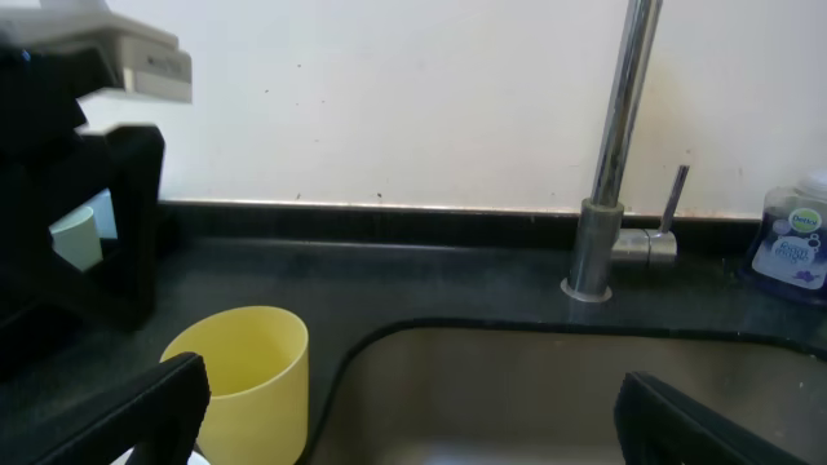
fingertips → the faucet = 34.7 centimeters.
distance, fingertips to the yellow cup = 19.6 centimeters.
